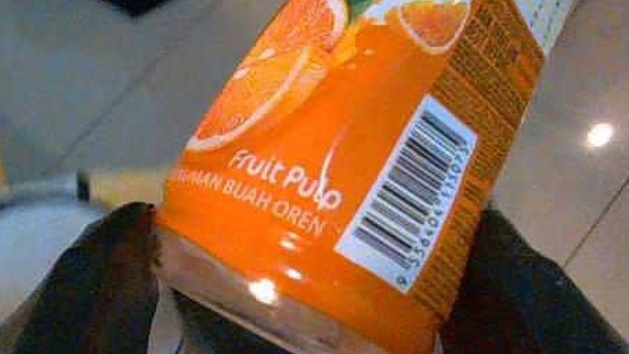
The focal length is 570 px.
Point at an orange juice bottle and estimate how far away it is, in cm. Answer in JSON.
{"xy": [426, 83], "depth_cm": 8.5}
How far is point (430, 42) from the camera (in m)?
0.087
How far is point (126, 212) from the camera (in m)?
0.092
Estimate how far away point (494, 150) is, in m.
0.091
